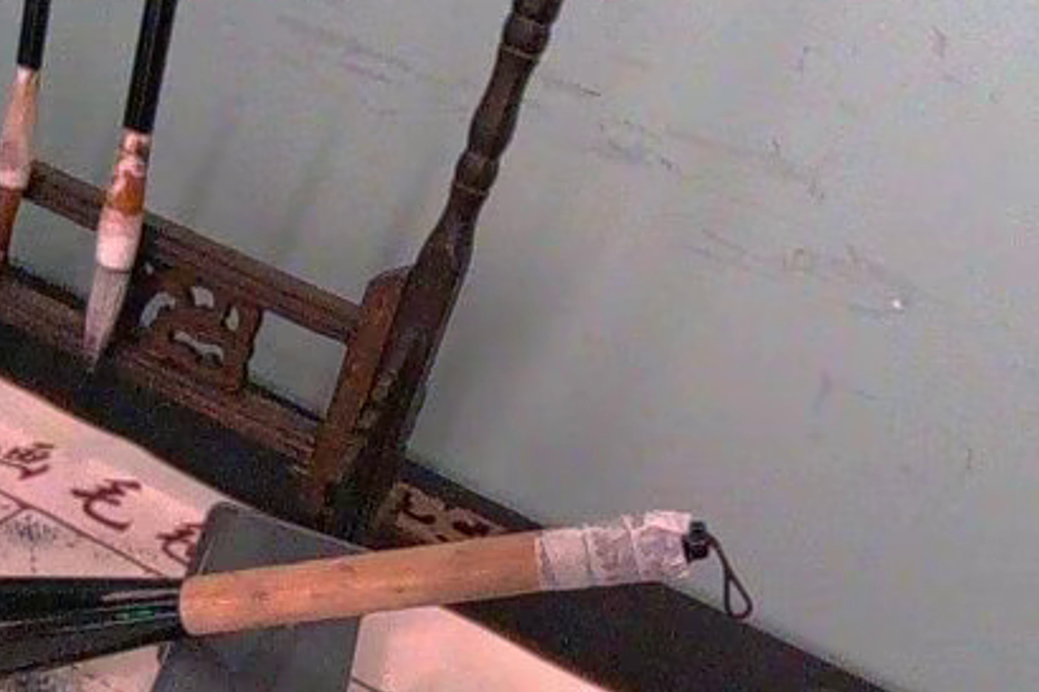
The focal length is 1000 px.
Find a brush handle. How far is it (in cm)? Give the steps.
Pixel: (629, 548)
Endpoints: (178, 604), (681, 543)
Size in the image = √((681 - 178)² + (604 - 543)²) = 507 px
Real size ≈ 11.1 cm
Depth = focal length · real size / size in the image = 1000 · 11.1 / 507 = 21.9 cm
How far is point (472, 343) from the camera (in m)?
0.440
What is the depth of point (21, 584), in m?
0.223
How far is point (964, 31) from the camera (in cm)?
34.6
